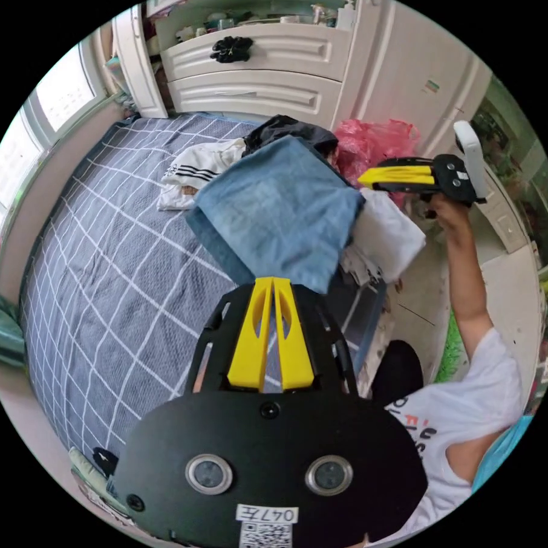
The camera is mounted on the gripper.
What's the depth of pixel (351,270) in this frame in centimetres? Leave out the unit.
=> 42.8
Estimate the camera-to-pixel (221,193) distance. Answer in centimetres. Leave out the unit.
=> 30.8
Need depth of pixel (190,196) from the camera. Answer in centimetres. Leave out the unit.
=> 48.4
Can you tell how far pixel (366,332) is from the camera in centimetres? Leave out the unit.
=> 41.6
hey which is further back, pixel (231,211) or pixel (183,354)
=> pixel (183,354)
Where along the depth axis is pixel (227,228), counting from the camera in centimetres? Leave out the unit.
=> 29.1
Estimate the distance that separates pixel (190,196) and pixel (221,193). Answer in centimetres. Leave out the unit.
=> 25.9
